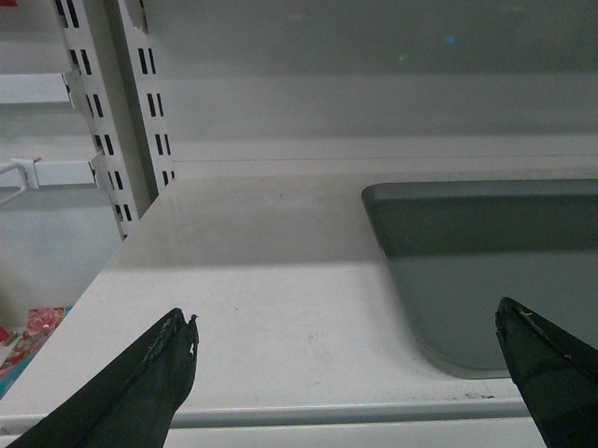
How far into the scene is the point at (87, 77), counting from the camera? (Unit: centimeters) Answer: Roughly 44.7 centimeters.
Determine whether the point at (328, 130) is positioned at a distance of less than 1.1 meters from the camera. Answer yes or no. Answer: yes
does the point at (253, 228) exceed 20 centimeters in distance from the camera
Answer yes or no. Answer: yes
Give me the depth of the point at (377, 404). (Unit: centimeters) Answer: Its depth is about 20.8 centimeters.
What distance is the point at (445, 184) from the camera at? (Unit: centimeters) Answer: The camera is 43.7 centimeters from the point at (445, 184).
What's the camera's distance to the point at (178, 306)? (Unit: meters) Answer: It's 0.285 meters away.
